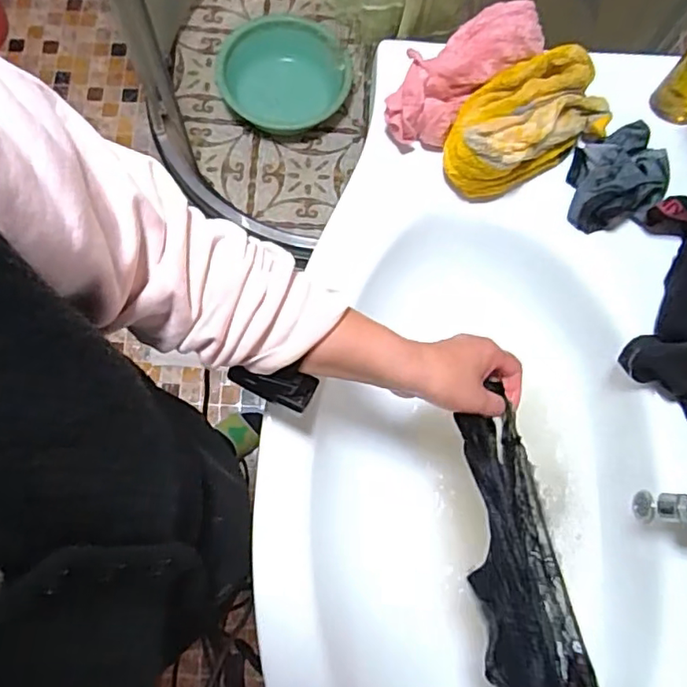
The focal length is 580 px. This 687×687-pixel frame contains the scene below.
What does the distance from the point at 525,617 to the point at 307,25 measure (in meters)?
1.722

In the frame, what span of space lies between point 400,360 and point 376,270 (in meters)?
0.185

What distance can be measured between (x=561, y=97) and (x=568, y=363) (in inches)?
10.86

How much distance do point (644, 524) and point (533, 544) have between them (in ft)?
0.692

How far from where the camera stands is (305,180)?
1.632 m

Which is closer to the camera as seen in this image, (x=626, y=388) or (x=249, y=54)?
(x=626, y=388)

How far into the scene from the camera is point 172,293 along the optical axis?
357 mm

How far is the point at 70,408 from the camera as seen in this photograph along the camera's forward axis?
9.82 inches

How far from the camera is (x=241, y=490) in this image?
0.536 meters

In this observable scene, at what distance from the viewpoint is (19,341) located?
0.222 m

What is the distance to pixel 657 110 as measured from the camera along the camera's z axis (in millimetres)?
703

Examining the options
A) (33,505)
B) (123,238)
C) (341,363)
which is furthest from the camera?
(341,363)

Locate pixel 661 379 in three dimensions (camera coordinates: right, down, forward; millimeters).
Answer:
(303, 35, 571)

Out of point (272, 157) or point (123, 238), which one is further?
point (272, 157)

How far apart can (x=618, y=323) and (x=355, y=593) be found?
39.2 centimetres

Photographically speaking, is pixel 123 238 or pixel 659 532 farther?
pixel 659 532

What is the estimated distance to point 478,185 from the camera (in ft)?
1.987

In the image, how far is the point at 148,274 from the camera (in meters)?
0.352

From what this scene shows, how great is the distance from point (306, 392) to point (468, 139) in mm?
295

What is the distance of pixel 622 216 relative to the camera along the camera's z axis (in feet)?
2.101

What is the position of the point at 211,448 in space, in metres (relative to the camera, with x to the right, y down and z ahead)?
(-0.119, 0.094, 0.510)

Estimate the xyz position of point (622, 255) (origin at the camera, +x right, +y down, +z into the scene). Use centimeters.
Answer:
(29.9, -9.5, 64.2)

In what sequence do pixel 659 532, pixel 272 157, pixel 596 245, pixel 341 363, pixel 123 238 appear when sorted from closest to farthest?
pixel 123 238 → pixel 341 363 → pixel 659 532 → pixel 596 245 → pixel 272 157
